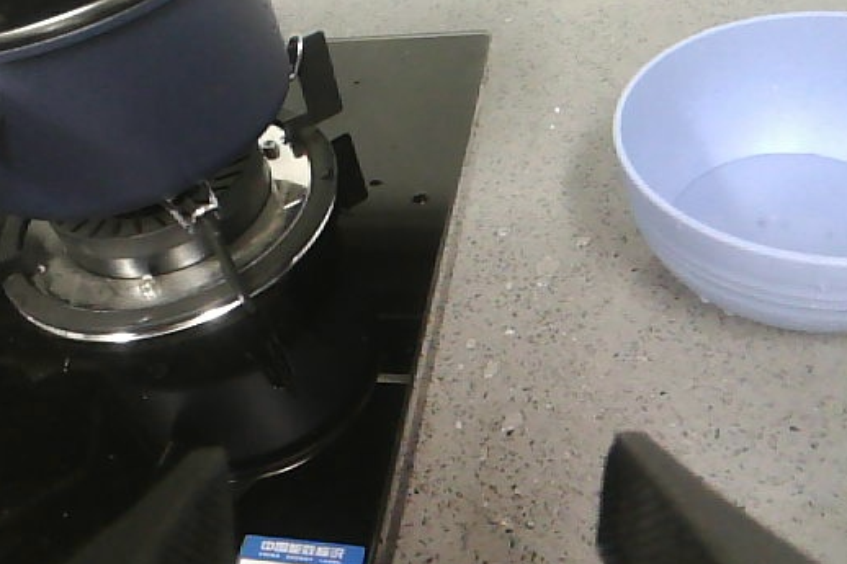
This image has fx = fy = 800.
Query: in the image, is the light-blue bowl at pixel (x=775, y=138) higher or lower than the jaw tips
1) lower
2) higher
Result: 2
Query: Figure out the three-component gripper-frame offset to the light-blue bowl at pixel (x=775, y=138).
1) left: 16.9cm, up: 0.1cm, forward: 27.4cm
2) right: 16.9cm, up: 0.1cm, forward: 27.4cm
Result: 2
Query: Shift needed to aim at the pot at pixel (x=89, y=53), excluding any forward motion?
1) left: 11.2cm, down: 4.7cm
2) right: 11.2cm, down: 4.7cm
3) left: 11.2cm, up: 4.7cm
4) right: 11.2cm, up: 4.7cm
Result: 3
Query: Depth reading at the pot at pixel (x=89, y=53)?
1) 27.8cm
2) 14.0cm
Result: 1
